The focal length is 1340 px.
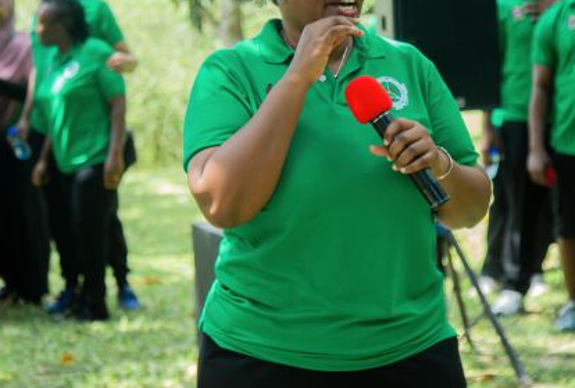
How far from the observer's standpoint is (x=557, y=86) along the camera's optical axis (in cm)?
757

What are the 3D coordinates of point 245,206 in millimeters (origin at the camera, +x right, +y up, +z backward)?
(-83, -25, -2642)

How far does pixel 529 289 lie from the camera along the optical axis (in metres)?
8.73

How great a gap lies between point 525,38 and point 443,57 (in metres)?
1.62

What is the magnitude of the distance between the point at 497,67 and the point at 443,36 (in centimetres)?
35

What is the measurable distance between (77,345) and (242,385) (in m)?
5.19

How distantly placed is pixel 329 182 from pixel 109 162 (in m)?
5.46

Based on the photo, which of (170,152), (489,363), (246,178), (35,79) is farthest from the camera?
(170,152)

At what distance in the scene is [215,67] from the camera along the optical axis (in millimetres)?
2820

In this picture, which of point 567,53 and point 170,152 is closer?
point 567,53

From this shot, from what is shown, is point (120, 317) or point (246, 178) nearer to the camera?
point (246, 178)

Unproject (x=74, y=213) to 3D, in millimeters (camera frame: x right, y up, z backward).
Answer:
(-1297, -118, -8159)

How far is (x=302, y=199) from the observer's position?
2.68m

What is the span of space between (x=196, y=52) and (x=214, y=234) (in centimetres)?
1394

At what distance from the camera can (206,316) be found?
9.66ft

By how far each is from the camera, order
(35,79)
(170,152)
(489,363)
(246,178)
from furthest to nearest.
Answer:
(170,152), (35,79), (489,363), (246,178)

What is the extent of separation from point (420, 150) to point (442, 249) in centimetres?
470

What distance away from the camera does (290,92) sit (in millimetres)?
2628

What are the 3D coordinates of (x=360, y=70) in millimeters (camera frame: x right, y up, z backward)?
(155, 263, -2854)

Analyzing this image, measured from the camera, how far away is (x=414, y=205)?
9.02 ft

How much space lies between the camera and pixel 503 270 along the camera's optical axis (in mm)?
8735

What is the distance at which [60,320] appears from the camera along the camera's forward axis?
855 centimetres
